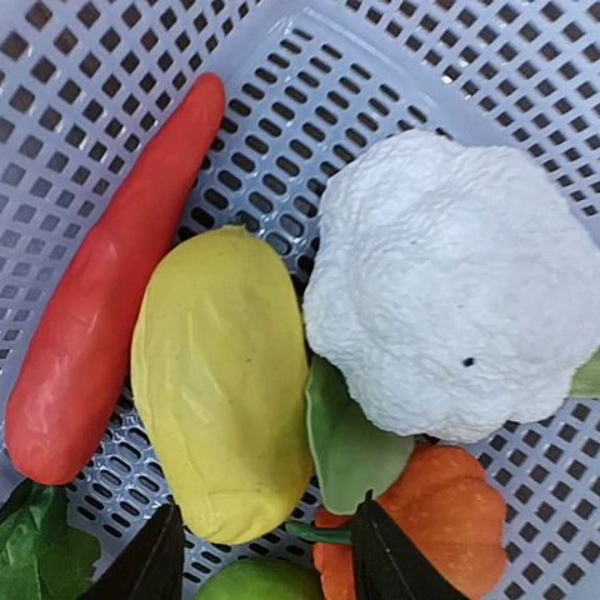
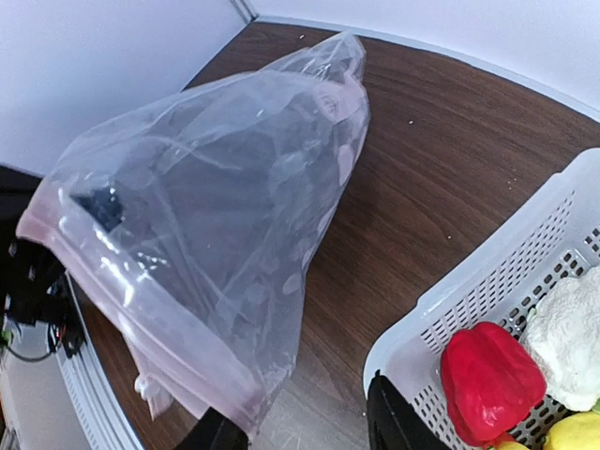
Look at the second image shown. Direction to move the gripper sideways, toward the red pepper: right.
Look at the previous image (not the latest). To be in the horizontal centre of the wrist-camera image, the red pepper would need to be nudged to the right.
